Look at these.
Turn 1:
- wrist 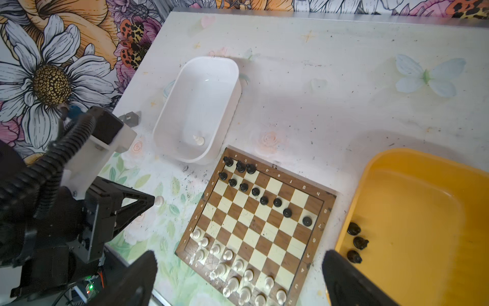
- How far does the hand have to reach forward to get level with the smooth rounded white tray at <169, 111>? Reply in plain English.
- 377 mm along the approach axis.
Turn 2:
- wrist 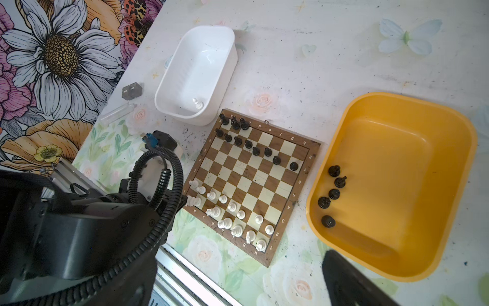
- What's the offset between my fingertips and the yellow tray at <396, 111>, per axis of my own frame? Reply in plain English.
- Estimate: 267 mm to the right, 29 mm up and 228 mm forward.
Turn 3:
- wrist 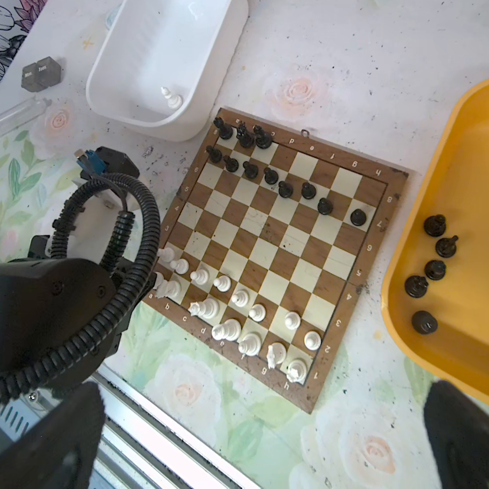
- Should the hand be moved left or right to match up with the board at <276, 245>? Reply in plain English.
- The board at <276, 245>? right.
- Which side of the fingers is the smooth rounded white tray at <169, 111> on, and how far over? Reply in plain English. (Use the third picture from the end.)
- About 171 mm to the left, I think.
